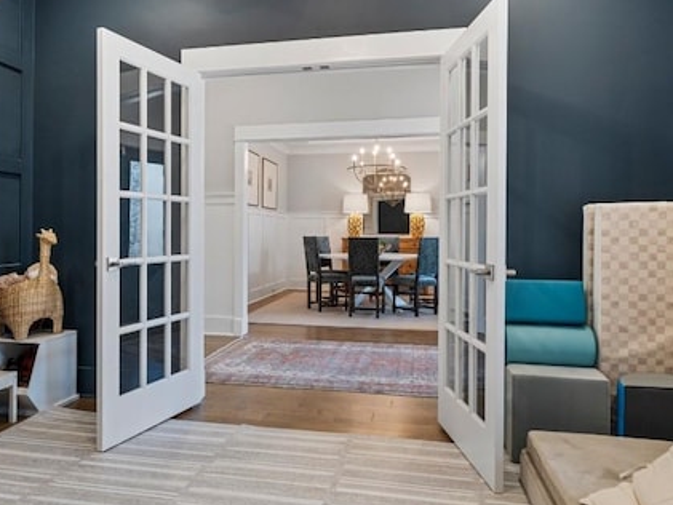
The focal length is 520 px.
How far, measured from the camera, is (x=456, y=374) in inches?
108

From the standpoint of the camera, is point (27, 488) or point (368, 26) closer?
point (27, 488)

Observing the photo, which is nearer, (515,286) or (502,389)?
(502,389)

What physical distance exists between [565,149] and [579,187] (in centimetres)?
22

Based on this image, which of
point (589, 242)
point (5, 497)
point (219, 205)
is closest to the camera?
point (5, 497)

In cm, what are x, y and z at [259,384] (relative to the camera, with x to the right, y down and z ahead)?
(-55, 93, 370)

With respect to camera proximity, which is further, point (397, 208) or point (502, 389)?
point (397, 208)

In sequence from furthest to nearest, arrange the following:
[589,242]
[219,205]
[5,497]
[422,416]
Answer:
1. [219,205]
2. [422,416]
3. [589,242]
4. [5,497]

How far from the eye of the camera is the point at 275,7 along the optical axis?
10.1 feet

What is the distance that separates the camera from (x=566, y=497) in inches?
64.8

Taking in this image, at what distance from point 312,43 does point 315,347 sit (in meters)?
2.83

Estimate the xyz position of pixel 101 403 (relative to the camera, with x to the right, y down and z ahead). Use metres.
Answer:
(-1.14, 0.73, 2.49)

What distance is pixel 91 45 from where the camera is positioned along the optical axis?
3281 millimetres

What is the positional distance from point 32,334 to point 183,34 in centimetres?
210

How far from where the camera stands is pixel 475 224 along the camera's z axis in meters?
2.49

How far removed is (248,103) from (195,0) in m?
2.62

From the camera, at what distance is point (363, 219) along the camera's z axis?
9568 millimetres

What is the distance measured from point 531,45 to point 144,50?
81.0 inches

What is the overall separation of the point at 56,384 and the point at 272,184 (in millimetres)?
6003

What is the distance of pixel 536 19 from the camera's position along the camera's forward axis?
281cm

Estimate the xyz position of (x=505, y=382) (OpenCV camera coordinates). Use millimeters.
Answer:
(777, 600, 2472)

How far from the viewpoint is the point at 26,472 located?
7.44 ft

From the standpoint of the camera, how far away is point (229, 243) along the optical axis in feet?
18.5
